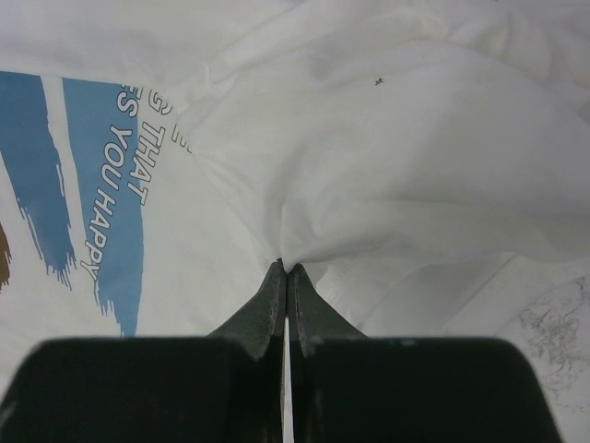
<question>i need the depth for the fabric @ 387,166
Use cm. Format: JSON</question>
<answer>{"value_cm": 15.3}</answer>
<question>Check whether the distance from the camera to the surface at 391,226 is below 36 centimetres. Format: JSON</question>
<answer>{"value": true}</answer>
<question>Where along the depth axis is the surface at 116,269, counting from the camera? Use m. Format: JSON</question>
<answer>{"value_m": 0.207}</answer>
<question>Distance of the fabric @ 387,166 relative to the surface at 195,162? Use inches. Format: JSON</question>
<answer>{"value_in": 3.6}</answer>
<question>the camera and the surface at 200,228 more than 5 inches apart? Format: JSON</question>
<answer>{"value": true}</answer>
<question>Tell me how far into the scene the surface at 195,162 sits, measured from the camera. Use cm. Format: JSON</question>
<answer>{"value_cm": 17.5}</answer>
